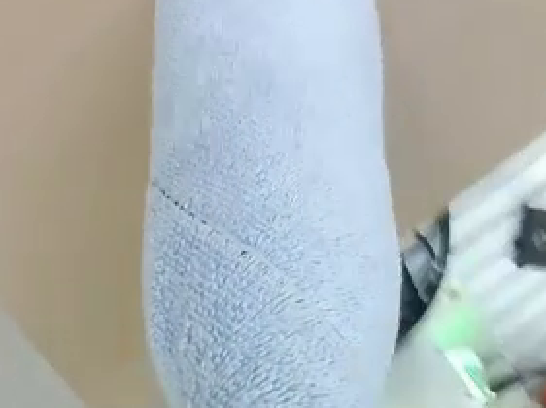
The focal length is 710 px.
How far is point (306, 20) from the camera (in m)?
0.159
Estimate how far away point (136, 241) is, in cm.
50.9
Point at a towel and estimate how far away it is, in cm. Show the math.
Pixel: (273, 247)
Edges: (144, 269), (397, 269)
Size in the image = 397 − 144 = 253 px
Physical size ≈ 5.2 cm
Depth = focal length × physical size / size in the image = 710 × 5.2 / 253 = 14.6 cm
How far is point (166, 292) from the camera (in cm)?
14.0
